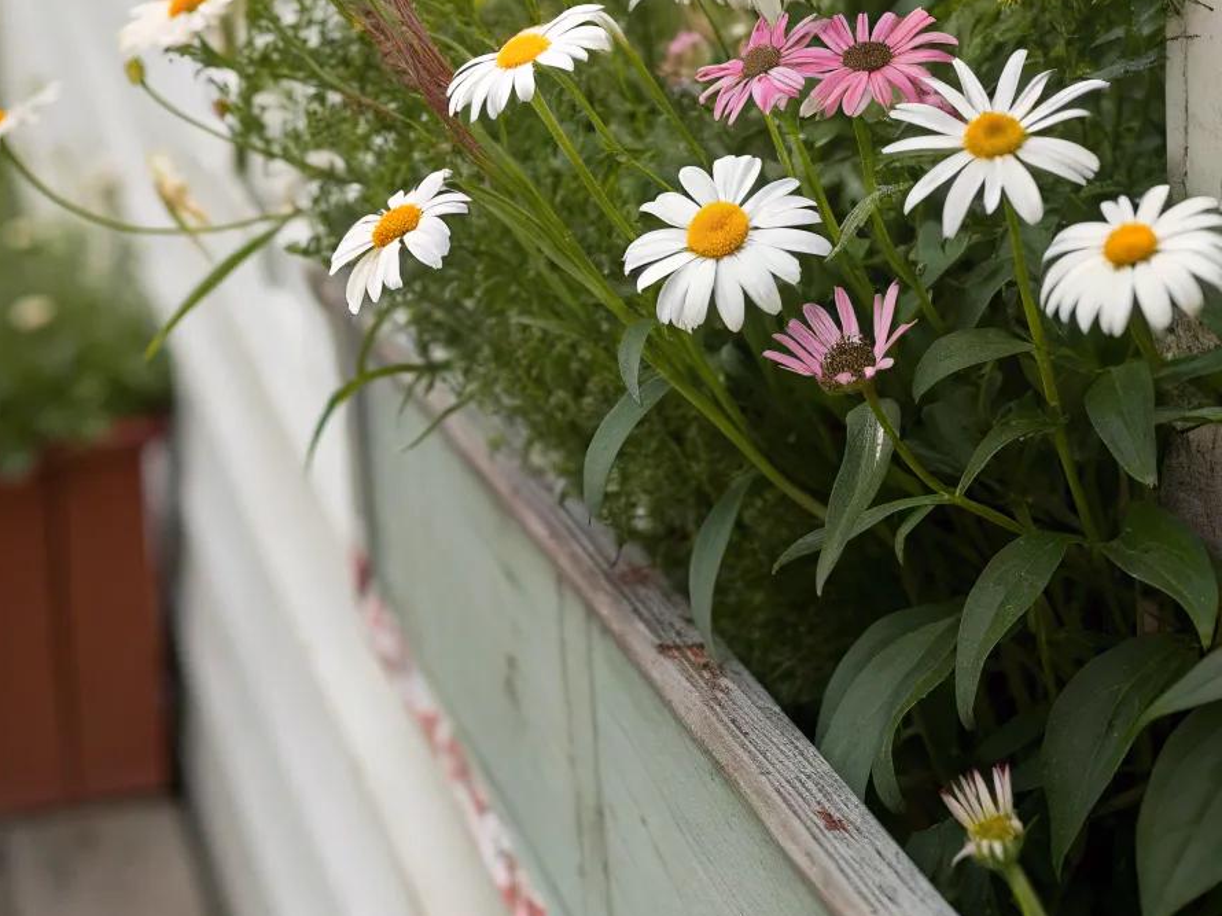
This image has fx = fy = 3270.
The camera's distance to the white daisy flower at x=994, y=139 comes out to 92.9 centimeters.
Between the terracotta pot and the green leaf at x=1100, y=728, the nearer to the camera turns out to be the green leaf.
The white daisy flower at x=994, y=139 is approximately 6.5 centimeters in width.
